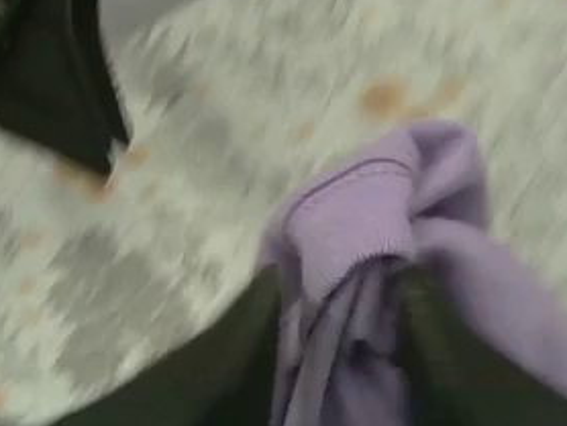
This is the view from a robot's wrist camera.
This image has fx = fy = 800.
| camera-to-spot at pixel <402, 245> distance (centimetres) | 14.5 |
| camera-to-spot at pixel <512, 241> distance (centimetres) | 52.2 |
| camera-to-spot at pixel <290, 314> distance (centimetres) | 14.8 |
| camera-to-spot at pixel <149, 176> distance (centimetres) | 66.1 |
